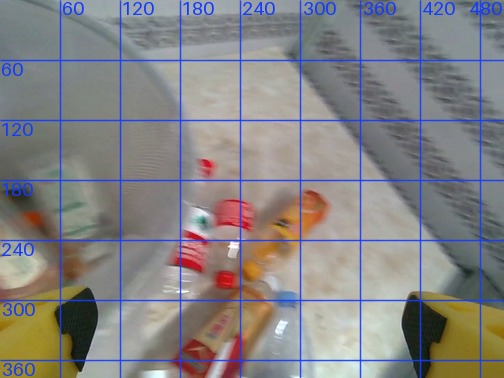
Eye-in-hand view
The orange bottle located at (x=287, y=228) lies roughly 401 mm from the fingertips.
